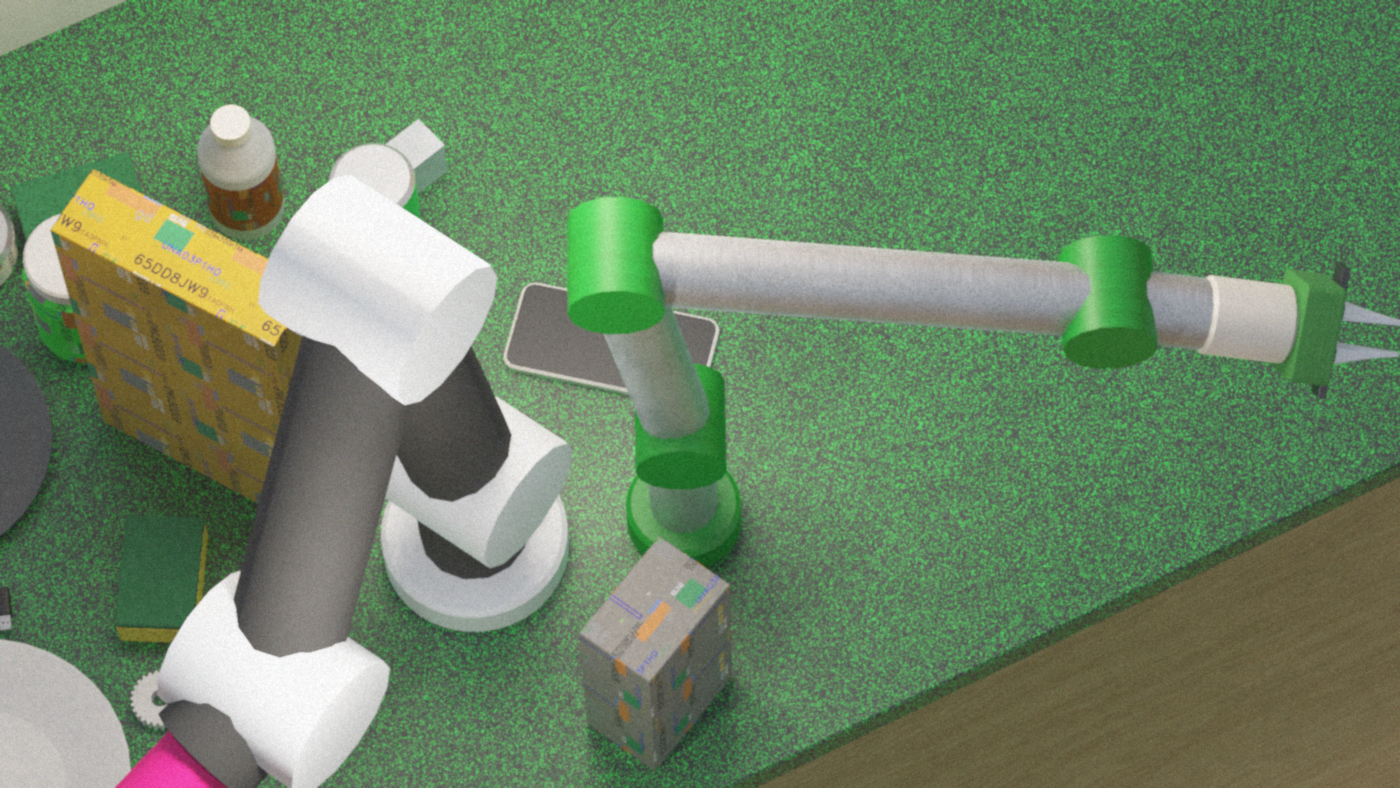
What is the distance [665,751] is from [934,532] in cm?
27.7

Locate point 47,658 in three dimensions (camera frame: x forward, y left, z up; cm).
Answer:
(377.8, 49.2, -20.0)

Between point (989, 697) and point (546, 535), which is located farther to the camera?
point (989, 697)

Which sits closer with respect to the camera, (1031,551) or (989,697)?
(1031,551)

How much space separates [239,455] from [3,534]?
20.6 centimetres

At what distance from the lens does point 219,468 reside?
3.84 meters

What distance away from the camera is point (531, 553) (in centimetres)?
379.8

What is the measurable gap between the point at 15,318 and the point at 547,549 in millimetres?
476

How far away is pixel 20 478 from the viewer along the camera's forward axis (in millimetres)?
3857

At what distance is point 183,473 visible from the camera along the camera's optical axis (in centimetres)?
387.0

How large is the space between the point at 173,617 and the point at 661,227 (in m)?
0.56

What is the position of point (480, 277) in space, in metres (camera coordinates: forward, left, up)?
(3.315, 0.145, 0.077)

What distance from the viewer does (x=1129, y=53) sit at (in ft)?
13.19

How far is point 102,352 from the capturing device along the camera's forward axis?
12.336ft

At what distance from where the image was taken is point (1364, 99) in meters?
4.00

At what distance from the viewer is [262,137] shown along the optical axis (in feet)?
12.71

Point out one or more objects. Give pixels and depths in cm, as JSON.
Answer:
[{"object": "bottle", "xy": [240, 174], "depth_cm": 386.9}]

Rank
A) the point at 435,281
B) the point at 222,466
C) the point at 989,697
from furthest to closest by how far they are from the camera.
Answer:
the point at 989,697 > the point at 222,466 > the point at 435,281
